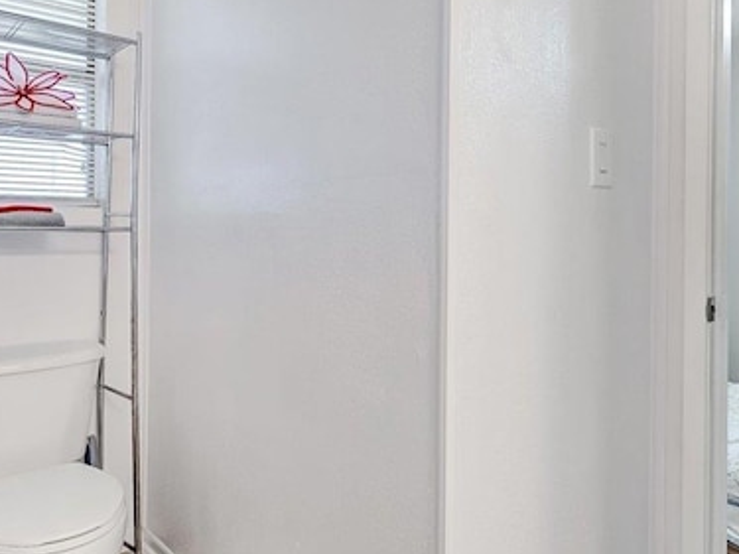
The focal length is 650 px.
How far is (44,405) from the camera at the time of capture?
2069 mm

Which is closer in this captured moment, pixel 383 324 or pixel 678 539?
pixel 383 324

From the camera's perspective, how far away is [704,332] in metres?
1.48

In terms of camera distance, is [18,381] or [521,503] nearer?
[521,503]

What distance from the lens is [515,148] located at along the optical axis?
123cm

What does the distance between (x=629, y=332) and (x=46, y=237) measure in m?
1.81

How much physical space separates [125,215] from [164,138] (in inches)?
12.2

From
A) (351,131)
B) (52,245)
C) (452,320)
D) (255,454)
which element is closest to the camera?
(452,320)

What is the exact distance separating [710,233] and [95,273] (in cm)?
191

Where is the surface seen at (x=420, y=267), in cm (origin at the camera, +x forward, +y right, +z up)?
(123, 10, 2)

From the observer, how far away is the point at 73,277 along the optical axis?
226 centimetres

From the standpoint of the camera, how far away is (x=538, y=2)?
125 cm

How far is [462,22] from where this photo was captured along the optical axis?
1129mm

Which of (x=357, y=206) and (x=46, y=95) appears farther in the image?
(x=46, y=95)

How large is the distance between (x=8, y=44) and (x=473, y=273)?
1.78 m

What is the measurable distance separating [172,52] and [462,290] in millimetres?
1459

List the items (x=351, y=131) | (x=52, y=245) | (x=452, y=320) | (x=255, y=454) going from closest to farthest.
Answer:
(x=452, y=320)
(x=351, y=131)
(x=255, y=454)
(x=52, y=245)

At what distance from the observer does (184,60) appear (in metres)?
2.06

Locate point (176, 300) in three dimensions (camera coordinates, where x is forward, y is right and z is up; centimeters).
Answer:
(216, -60, -7)

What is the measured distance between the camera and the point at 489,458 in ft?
4.06

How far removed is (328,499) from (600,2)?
4.16 feet

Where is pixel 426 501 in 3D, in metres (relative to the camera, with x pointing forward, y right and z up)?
(1.23, 0.11, -0.41)

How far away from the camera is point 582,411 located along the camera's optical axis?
140 centimetres
